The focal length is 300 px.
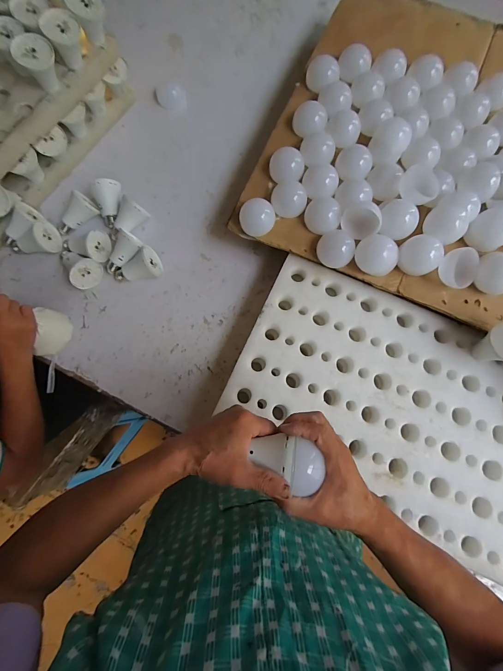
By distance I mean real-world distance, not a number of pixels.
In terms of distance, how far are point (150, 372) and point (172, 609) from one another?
0.418 metres

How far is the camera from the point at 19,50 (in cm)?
53.1

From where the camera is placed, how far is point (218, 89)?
0.760 metres

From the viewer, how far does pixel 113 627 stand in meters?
0.225

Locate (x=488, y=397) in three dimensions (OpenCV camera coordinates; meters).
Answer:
(0.408, 0.106, 0.522)

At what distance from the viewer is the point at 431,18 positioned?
67.7cm

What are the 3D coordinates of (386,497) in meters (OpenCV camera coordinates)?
(0.219, 0.262, 0.490)

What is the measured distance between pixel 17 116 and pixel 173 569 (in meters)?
0.821

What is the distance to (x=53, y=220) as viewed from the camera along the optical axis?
27.14 inches

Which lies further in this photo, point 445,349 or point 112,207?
point 112,207

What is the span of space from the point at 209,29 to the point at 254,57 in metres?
0.149

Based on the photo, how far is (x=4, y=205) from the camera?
616 mm

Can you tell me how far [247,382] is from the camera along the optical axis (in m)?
0.528

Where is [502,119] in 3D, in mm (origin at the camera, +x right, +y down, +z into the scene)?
(484, -415, 583)

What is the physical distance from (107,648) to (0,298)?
0.512 metres

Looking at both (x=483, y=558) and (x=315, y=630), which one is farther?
(x=483, y=558)

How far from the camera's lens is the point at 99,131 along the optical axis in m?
0.727

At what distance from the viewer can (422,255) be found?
19.89 inches

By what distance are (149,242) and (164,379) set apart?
0.305 m

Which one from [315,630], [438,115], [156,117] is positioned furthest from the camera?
[156,117]

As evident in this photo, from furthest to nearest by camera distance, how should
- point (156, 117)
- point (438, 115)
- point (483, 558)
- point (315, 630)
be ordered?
point (156, 117) > point (438, 115) > point (483, 558) > point (315, 630)

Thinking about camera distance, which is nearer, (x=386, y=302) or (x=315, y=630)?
(x=315, y=630)

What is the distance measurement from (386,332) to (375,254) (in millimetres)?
138
